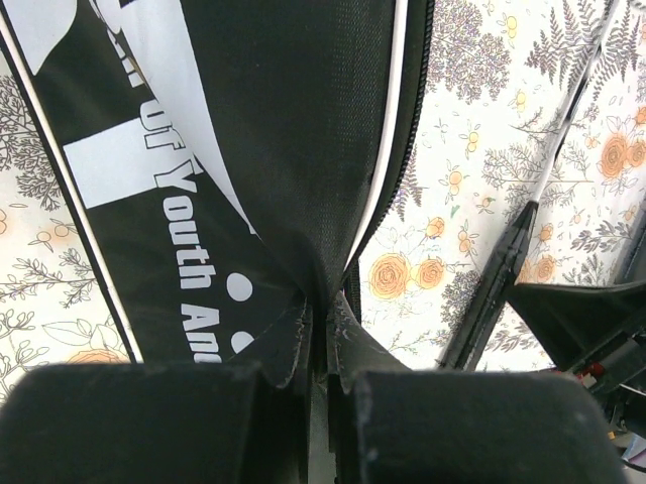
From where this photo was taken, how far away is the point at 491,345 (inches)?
around 15.2 in

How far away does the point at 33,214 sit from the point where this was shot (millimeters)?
around 210 mm

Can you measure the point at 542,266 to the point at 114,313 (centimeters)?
around 38.0 cm

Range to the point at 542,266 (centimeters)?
around 39.3 cm

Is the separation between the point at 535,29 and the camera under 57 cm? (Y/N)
Y

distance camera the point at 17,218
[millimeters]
around 207 mm

